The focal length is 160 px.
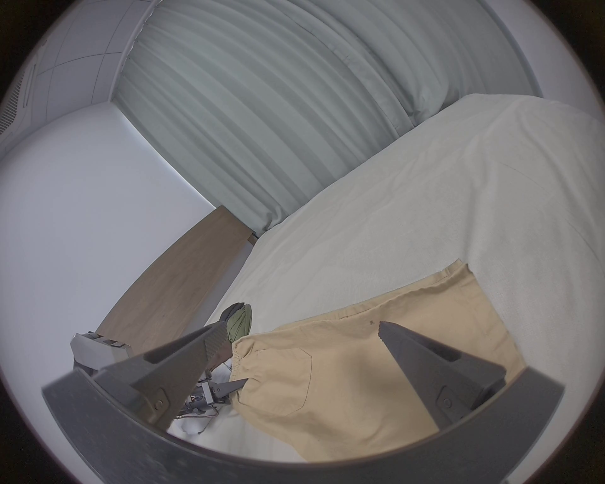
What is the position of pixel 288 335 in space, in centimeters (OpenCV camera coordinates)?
(-2.4, 16.1, 26.1)

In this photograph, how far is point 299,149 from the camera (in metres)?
1.01

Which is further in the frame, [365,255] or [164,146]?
[164,146]

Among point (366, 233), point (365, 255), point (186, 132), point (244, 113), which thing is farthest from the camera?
point (186, 132)

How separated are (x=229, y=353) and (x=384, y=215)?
0.60 m

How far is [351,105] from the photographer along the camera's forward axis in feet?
2.55

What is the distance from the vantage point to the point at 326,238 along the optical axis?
554mm

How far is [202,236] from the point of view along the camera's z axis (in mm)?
1117

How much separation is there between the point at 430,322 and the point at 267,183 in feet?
4.11

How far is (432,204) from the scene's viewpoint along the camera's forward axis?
0.29 m

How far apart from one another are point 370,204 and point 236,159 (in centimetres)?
104.7

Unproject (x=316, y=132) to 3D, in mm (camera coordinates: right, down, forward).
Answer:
(92, -701, 916)

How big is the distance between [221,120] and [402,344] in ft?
4.70

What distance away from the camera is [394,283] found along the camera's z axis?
0.25m

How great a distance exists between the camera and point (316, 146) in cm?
96.5

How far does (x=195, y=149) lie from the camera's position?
107.1 cm

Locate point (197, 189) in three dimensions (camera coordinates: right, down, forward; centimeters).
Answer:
(-94.1, -47.9, 127.4)

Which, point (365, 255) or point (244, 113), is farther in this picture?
point (244, 113)

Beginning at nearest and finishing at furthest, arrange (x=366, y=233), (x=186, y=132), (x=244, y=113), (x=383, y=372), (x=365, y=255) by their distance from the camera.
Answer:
(x=383, y=372) < (x=365, y=255) < (x=366, y=233) < (x=244, y=113) < (x=186, y=132)

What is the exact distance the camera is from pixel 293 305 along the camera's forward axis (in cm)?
41.5

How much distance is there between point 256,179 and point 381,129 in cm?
94.3

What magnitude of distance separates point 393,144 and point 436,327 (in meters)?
0.99

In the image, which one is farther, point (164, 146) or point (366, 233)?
point (164, 146)
